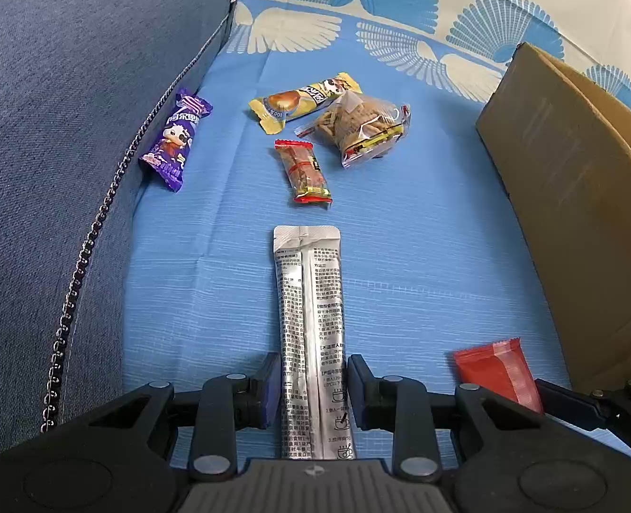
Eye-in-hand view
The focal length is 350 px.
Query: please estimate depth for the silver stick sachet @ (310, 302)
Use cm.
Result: Approximately 17.4 cm.
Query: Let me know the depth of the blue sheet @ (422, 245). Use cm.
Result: Approximately 24.4 cm.
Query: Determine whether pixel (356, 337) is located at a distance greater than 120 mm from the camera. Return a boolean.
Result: True
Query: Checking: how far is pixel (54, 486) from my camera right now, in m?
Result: Approximately 0.041 m.
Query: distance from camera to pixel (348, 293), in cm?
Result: Approximately 20.7 cm.
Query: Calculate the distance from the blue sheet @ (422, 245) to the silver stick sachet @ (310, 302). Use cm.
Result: Approximately 11.1 cm.
